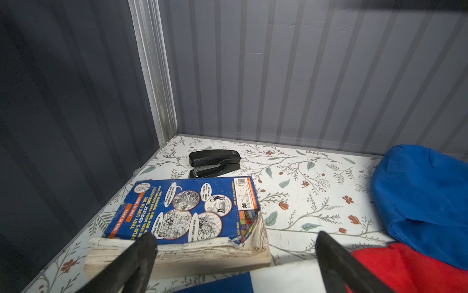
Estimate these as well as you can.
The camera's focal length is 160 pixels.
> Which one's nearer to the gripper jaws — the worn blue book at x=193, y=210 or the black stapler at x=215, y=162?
The worn blue book.
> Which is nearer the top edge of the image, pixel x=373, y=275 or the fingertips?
The fingertips.
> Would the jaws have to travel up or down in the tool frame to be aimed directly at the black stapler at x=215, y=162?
Down.
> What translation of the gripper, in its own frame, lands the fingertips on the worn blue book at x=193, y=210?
5.6 cm to the left; 8.8 cm down; 10.2 cm forward.
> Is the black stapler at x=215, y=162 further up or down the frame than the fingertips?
Up.
